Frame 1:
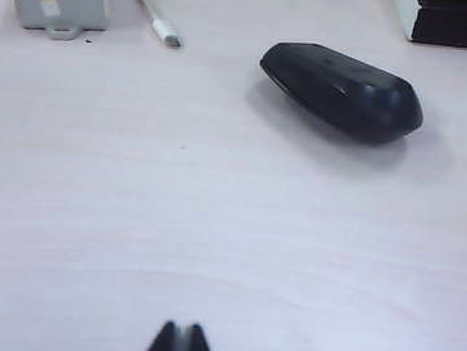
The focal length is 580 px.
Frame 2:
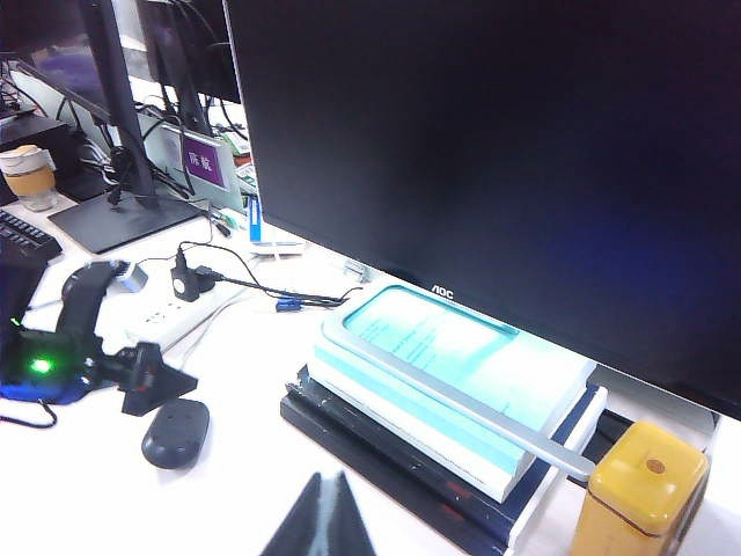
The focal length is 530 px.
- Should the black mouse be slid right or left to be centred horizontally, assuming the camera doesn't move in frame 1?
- left
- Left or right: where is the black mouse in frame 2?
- left
